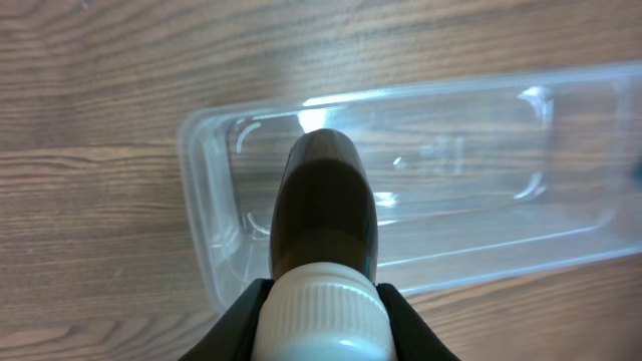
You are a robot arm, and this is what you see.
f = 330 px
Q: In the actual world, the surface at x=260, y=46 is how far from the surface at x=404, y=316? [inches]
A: Approx. 9.6 inches.
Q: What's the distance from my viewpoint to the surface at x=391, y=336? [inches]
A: Approx. 2.8 inches.
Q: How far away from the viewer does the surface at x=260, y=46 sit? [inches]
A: Approx. 10.2 inches.
